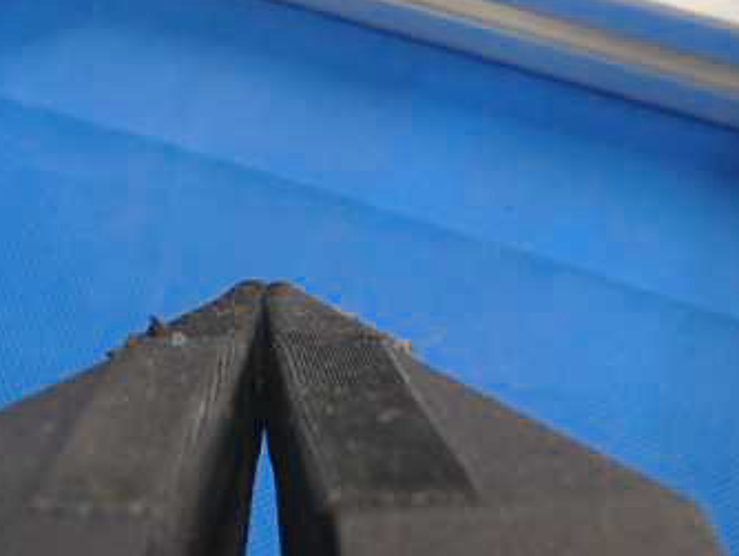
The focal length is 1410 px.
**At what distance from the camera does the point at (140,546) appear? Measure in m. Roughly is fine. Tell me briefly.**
From where the picture was taken, the point at (140,546) is about 0.07 m away.

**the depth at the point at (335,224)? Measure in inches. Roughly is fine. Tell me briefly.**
The point at (335,224) lies at roughly 12 in from the camera.

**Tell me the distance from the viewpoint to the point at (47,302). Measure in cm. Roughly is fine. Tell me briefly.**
Along the camera's viewing axis, the point at (47,302) is 28 cm out.

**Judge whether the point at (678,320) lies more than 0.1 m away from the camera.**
yep

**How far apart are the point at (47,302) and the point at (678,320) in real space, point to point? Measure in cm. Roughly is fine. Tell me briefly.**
As the crow flies, the point at (47,302) to the point at (678,320) is 13 cm.

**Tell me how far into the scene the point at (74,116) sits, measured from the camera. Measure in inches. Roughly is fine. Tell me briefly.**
The z-distance from the camera to the point at (74,116) is 12 in.

